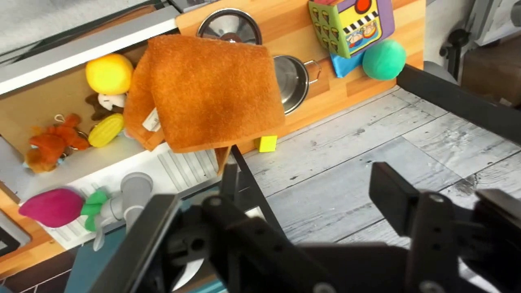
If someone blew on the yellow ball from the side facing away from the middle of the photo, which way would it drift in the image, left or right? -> Right
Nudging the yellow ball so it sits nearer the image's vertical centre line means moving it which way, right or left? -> Right
